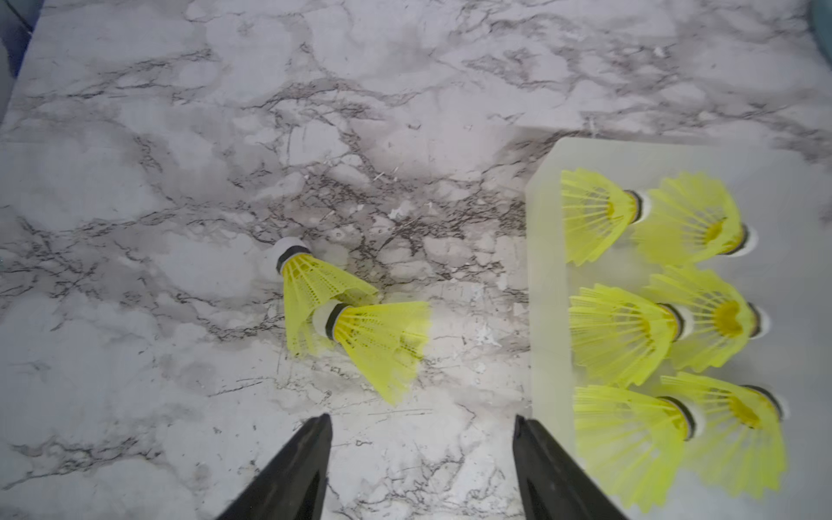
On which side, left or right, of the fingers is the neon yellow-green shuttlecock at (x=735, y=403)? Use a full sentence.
To bring the tool in line with the neon yellow-green shuttlecock at (x=735, y=403), nudge it right.

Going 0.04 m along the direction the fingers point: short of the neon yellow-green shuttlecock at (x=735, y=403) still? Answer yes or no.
Yes.

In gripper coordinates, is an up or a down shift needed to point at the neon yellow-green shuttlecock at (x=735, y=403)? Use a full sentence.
To aim directly at the neon yellow-green shuttlecock at (x=735, y=403), the end effector must shift, in its own frame, down.

